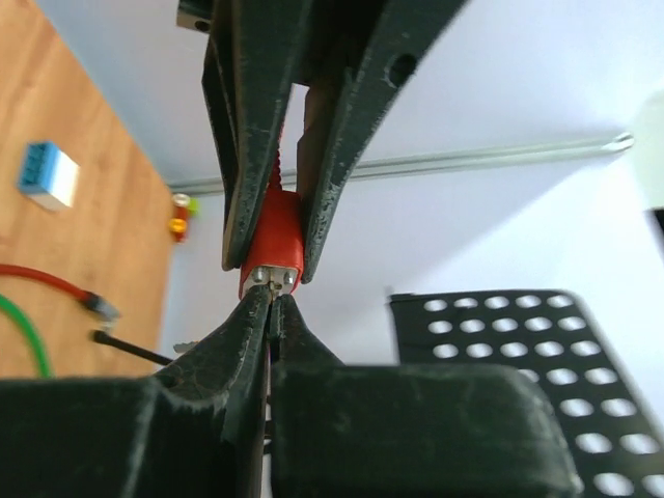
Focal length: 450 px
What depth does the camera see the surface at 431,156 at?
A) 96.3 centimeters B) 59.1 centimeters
A
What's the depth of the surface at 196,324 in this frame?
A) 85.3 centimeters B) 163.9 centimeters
A
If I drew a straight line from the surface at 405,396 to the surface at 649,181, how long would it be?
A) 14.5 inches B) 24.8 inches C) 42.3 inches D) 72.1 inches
D
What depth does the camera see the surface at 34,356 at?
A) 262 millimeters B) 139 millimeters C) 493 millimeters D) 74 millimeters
C
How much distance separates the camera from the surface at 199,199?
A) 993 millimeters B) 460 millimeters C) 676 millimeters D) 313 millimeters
A
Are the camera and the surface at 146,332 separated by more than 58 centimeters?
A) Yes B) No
A
